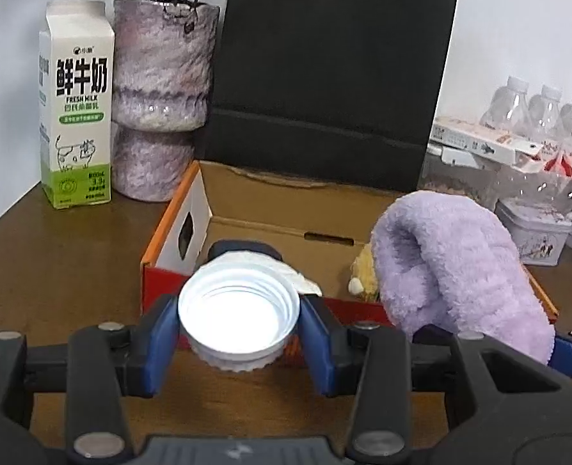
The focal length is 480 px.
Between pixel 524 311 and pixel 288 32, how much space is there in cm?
40.9

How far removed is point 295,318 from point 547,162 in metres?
0.61

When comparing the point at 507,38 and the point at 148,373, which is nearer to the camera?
the point at 148,373

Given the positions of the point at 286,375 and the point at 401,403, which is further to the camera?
the point at 286,375

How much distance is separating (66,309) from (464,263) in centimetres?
31.1

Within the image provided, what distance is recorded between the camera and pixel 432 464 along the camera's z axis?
2.30 inches

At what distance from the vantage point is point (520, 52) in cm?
59.3

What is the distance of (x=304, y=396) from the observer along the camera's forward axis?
327 millimetres

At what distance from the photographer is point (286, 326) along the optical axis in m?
0.14

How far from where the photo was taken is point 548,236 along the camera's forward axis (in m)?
0.57

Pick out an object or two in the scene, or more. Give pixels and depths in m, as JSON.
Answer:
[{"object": "white screw-top jar", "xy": [238, 316], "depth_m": 0.143}, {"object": "brown table", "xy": [0, 274], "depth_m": 0.374}]

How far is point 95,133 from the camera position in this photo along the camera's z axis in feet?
1.60

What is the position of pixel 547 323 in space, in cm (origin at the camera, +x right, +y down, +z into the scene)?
(10.4, 3.8, 16.7)

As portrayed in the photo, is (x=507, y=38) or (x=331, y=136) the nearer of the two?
(x=331, y=136)

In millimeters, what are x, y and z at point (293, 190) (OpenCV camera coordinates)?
(8, -46, 525)

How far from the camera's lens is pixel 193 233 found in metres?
0.45

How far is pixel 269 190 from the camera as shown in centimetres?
52.5

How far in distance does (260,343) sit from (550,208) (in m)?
0.62
